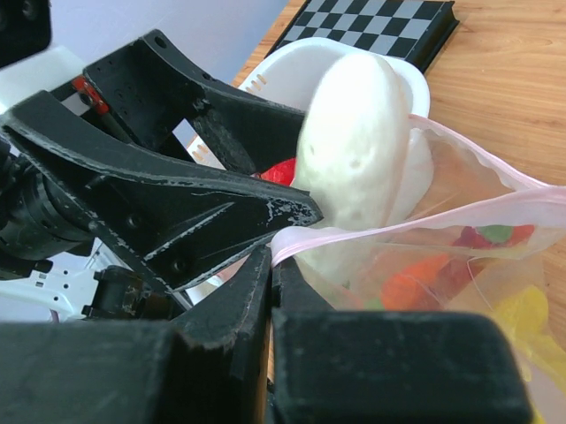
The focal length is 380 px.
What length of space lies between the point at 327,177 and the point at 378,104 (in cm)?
3.6

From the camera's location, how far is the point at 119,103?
0.613ft

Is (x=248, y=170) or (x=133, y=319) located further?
(x=133, y=319)

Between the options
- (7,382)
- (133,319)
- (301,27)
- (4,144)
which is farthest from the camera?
(301,27)

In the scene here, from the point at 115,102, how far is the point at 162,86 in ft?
0.117

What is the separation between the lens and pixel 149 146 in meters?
0.195

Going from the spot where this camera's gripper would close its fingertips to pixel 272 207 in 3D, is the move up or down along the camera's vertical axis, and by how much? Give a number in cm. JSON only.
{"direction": "up", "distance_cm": 1.9}

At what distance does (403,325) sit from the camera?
0.033 meters

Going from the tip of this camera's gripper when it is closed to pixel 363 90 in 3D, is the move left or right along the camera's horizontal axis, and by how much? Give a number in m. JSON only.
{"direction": "right", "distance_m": 0.036}

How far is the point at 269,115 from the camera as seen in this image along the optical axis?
210 mm

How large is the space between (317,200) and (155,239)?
75mm

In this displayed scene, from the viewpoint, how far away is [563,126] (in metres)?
0.420

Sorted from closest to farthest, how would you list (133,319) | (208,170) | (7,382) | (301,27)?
(7,382), (208,170), (133,319), (301,27)

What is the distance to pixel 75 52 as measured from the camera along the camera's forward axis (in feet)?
2.225

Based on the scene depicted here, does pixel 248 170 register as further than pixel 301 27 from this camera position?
No

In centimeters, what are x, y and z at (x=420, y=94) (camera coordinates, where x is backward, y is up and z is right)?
(-36.3, 11.4, 13.3)

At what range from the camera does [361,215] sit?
0.528 feet

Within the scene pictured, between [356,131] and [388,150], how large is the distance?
1.5cm

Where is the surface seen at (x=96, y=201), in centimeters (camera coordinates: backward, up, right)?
(-15.3, 0.4, -7.5)

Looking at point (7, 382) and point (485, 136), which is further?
point (485, 136)

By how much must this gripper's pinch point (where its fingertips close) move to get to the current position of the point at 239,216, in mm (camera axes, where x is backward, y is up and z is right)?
(-11, 15, -15)

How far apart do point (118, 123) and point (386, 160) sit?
0.129 meters

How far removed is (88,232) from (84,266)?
0.342 metres

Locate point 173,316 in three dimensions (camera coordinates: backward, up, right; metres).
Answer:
(-0.609, -0.168, -0.174)

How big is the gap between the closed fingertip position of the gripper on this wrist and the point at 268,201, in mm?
22

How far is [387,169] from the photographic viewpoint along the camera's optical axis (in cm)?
15.5

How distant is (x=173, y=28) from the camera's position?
0.768 meters
